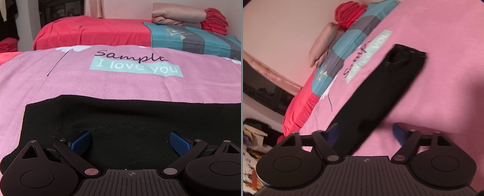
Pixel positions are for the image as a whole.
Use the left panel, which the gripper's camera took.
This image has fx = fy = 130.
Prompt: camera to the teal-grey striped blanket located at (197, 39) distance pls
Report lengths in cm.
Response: The depth is 70.3 centimeters.

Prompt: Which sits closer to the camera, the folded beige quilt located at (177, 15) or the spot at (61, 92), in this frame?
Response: Going with the spot at (61, 92).

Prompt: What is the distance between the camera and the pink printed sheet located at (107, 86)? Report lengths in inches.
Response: Close to 9.0 inches.

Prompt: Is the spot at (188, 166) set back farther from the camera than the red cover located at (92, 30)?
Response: No.

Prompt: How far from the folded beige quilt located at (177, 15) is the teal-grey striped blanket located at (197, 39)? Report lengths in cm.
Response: 34.1 centimeters or so.

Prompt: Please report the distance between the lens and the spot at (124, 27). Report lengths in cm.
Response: Close to 78.3 centimeters.

